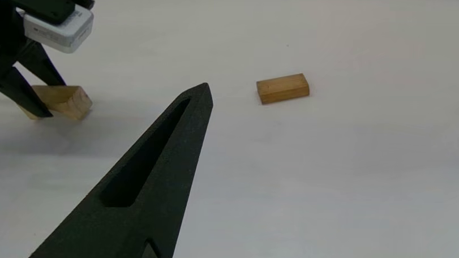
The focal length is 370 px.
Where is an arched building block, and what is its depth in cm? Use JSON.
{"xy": [61, 100], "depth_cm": 40.7}
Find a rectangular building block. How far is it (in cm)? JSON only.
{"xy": [282, 88], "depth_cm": 44.6}
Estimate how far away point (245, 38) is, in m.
0.561
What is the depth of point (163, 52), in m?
0.535
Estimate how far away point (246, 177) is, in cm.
36.7
